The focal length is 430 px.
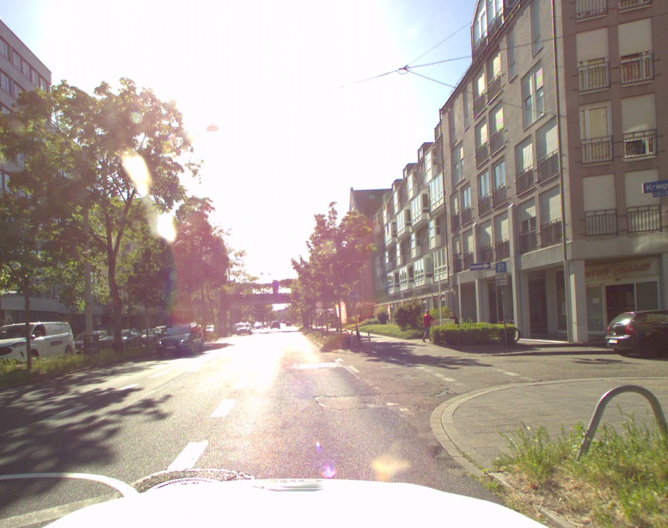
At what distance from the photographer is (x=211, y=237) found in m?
39.1

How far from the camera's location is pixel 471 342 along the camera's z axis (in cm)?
1818

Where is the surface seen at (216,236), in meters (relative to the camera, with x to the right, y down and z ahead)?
(-11.40, -2.56, 40.37)

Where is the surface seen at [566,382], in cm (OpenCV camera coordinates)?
(485, 252, 945)

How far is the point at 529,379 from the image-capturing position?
9.87 m

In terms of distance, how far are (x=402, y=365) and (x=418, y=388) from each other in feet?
12.8

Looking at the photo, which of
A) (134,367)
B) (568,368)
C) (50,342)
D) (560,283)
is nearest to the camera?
(568,368)

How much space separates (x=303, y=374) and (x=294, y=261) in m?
18.9

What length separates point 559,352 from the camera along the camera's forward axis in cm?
1606

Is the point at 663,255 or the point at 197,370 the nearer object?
the point at 197,370

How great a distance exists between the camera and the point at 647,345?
14026 mm

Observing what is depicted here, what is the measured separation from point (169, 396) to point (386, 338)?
2005cm

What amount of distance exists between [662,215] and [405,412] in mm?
16157

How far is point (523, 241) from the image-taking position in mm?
21885

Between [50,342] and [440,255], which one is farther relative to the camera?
[440,255]

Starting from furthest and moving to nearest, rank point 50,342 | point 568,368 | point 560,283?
point 560,283 → point 50,342 → point 568,368

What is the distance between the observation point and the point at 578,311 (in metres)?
18.0

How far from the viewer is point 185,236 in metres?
34.2

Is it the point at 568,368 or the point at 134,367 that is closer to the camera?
the point at 568,368

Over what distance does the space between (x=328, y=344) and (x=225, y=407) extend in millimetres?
16189

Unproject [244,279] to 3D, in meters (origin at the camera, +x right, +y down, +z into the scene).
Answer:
(-14.17, 2.40, 65.32)

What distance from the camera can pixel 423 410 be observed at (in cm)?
681

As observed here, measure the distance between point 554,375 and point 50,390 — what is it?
1240 centimetres
